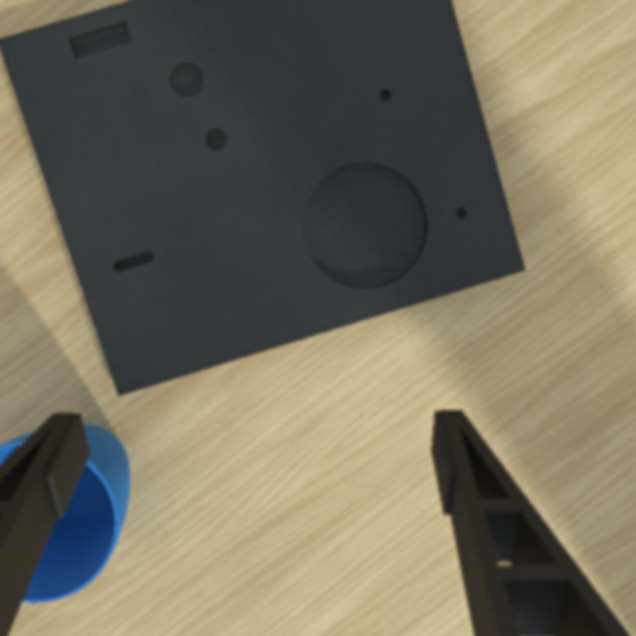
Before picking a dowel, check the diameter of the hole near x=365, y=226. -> 5.4 cm
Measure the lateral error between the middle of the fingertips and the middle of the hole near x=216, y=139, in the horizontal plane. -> 8.4 cm
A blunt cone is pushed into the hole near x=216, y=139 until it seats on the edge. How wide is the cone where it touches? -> 0.9 cm
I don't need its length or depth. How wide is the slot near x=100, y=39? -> 0.9 cm
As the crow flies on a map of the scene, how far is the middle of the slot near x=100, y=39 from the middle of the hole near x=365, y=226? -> 13.4 cm
